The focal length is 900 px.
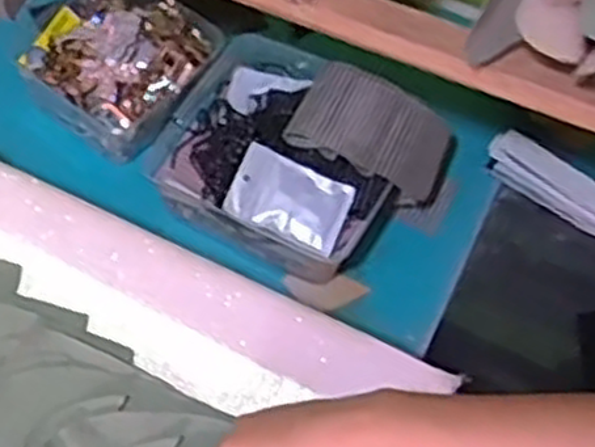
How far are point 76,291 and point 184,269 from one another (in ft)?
0.26

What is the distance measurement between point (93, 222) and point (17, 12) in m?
0.41

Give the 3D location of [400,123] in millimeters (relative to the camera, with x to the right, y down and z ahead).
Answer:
(87, -87, 814)

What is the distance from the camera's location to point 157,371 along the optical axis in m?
0.62

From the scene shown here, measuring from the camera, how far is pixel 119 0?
0.90m

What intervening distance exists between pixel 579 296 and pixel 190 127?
0.38m

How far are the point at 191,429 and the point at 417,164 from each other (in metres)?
0.32

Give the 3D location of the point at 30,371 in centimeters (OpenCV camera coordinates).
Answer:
(-18.4, 10.3, 60.6)

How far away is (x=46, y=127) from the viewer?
87.8cm

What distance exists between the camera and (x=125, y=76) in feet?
2.73

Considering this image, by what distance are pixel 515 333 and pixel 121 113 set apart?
0.40 meters

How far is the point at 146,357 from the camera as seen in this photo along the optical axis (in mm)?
625

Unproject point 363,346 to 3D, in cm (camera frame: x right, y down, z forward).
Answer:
(4.4, 8.5, 64.0)

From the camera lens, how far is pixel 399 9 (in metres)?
0.65

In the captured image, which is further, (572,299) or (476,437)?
(572,299)

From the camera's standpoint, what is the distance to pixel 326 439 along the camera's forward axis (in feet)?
1.68

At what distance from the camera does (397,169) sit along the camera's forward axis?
0.79 m

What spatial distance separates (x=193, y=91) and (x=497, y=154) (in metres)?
0.28

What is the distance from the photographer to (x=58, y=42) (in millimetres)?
850
